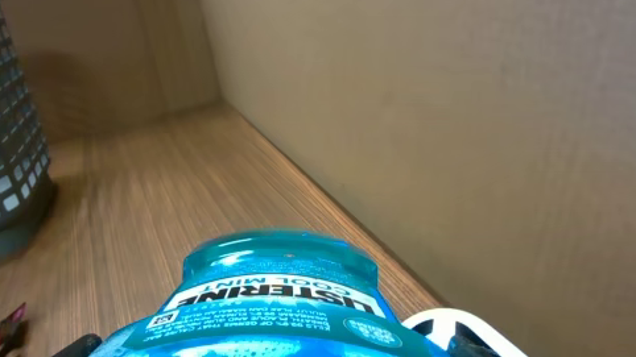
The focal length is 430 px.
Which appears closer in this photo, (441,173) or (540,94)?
(540,94)

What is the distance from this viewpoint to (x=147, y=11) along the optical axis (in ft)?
2.527

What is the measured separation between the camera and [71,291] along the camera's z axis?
1.211ft

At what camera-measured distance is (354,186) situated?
43.4 centimetres

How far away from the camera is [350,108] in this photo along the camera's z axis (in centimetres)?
39.5

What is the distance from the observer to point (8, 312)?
351mm

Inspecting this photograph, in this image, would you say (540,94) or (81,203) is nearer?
(540,94)

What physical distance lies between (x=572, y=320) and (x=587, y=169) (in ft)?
0.285

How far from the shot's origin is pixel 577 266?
0.224 metres

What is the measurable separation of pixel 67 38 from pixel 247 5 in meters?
0.383

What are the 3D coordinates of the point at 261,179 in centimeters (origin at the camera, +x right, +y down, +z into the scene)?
(-7.0, 0.2, 52.8)

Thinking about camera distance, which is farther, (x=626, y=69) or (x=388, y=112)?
(x=388, y=112)

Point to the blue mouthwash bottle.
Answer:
(268, 347)

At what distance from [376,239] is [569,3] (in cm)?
25.1

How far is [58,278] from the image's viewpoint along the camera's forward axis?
0.390m

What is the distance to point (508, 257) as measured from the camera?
26.6cm

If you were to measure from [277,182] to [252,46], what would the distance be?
0.696 feet

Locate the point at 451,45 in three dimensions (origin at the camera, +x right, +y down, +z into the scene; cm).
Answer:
(7.7, -7.7, 26.0)
